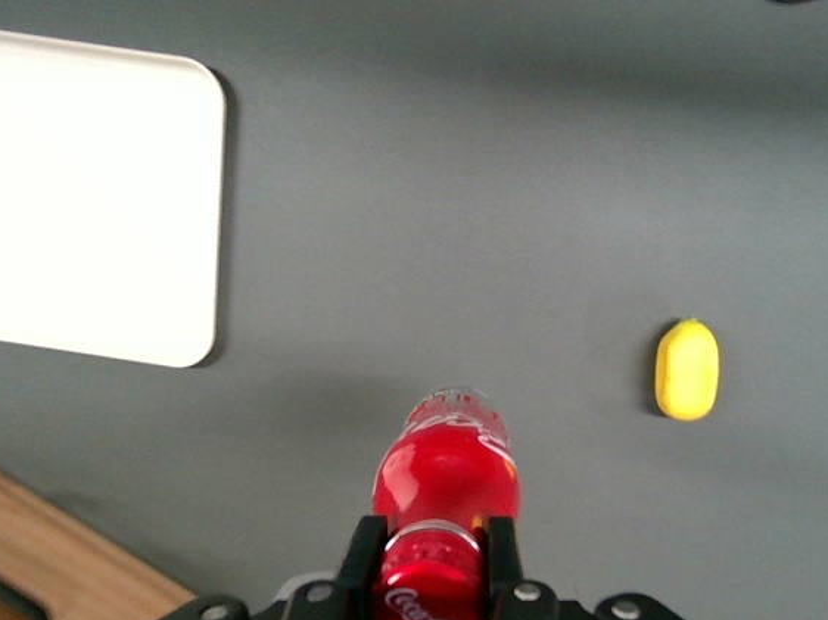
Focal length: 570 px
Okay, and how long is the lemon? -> 8.6 cm
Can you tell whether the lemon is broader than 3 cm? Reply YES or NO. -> YES
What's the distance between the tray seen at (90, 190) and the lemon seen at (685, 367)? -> 53.4 cm
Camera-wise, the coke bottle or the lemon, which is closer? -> the coke bottle
